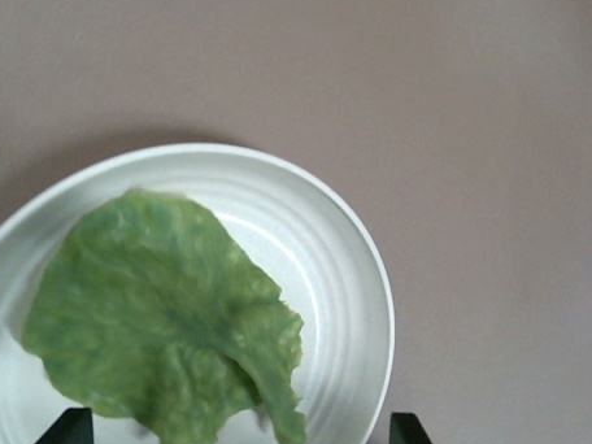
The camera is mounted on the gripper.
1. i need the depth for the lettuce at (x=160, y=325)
roughly 205 millimeters
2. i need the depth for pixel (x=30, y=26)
roughly 178 millimeters
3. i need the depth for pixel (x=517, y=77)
roughly 296 millimeters
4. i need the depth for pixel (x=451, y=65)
roughly 272 millimeters
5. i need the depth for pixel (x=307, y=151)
roughly 240 millimeters
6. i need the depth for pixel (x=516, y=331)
roughly 336 millimeters
